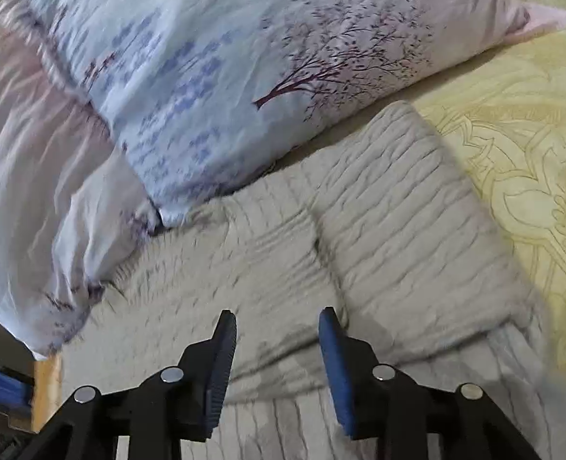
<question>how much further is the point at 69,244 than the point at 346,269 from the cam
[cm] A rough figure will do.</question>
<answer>14 centimeters farther.</answer>
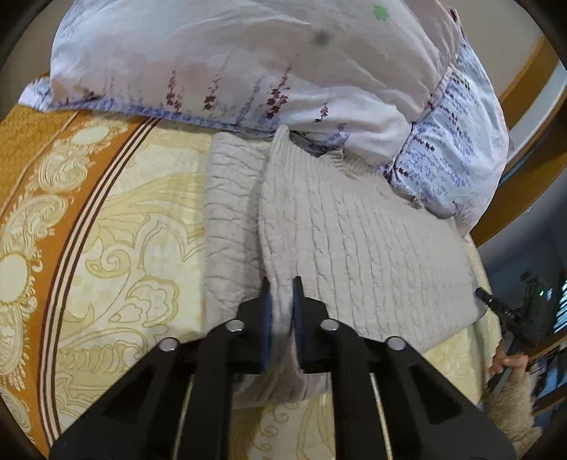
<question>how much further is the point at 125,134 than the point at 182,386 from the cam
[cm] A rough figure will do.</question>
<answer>10 centimeters farther.</answer>
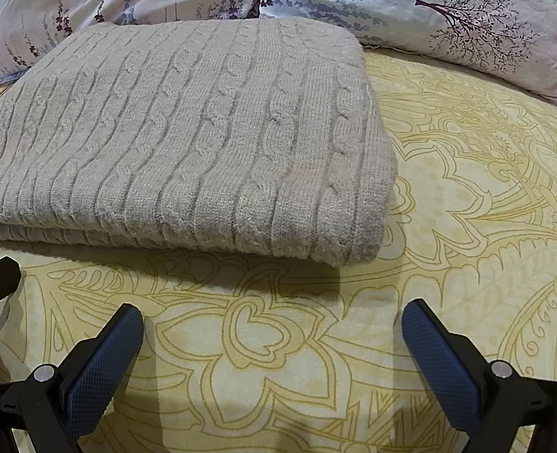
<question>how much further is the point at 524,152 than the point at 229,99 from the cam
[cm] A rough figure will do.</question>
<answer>5 centimeters farther.</answer>
